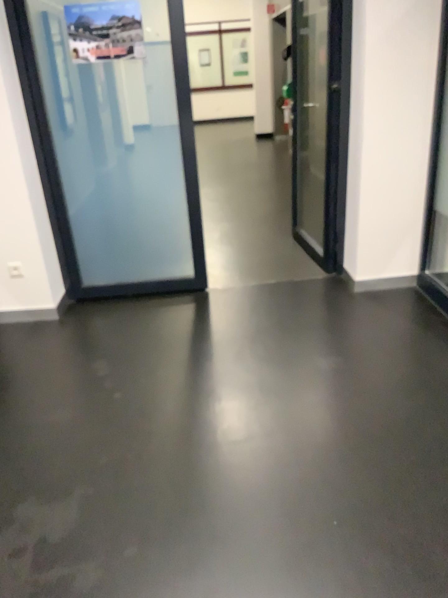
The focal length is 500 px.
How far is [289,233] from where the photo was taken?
14.4 ft

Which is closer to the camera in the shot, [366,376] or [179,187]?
[366,376]

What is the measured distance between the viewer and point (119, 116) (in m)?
2.99

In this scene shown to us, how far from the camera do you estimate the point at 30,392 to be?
244cm

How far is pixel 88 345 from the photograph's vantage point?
2822 millimetres

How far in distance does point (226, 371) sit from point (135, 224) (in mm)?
1314

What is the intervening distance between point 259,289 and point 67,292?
1260 millimetres

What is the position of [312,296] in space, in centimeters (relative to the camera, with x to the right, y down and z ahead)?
(57, 3, 320)

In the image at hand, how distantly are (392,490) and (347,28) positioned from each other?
2471 millimetres

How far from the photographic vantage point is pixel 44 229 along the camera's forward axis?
9.96 ft

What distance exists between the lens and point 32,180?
2896 mm

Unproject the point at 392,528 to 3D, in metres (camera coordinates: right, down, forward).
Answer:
(0.54, 0.75, 1.61)

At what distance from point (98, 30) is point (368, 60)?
1.50 m

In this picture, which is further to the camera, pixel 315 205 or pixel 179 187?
pixel 315 205

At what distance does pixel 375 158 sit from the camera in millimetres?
2895

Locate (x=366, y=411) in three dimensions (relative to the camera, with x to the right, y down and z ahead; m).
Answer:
(0.61, 0.50, 2.13)

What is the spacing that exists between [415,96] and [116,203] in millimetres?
1865

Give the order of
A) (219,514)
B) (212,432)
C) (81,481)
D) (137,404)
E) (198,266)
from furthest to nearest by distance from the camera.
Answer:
(198,266) → (137,404) → (212,432) → (81,481) → (219,514)

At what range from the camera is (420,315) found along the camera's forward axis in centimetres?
286

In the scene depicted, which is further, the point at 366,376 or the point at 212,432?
the point at 366,376

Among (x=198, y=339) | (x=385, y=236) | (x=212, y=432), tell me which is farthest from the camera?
(x=385, y=236)

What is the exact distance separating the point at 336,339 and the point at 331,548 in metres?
1.29

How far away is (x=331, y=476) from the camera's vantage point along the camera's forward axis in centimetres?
182
